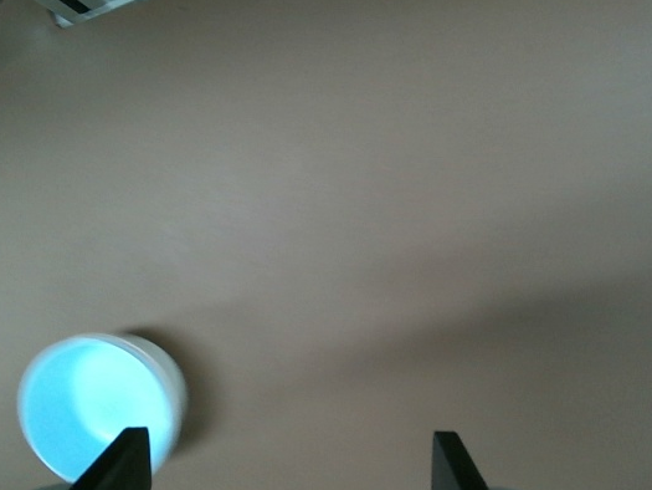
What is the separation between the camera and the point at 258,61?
1.298ft

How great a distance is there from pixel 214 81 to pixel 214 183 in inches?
3.27

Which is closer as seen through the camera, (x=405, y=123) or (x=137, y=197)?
(x=405, y=123)

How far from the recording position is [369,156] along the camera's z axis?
39.0 cm

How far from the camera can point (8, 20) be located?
0.416m

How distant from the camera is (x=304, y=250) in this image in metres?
0.400

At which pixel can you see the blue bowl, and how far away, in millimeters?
(95, 406), 407 millimeters

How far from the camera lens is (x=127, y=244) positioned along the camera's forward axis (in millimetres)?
416

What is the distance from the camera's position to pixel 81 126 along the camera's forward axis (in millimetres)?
414

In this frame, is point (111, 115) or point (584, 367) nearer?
point (584, 367)

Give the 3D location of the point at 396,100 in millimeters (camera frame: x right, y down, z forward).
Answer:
(56, -115, 386)

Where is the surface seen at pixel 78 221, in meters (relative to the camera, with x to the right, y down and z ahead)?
(-0.216, -0.020, 0.419)

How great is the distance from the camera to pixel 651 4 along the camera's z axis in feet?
1.190

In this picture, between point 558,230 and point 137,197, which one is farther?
point 137,197

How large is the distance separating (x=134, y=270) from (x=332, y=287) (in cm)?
17.2

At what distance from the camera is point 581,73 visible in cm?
37.0

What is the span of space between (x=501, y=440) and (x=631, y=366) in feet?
0.393

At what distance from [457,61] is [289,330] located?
0.254m
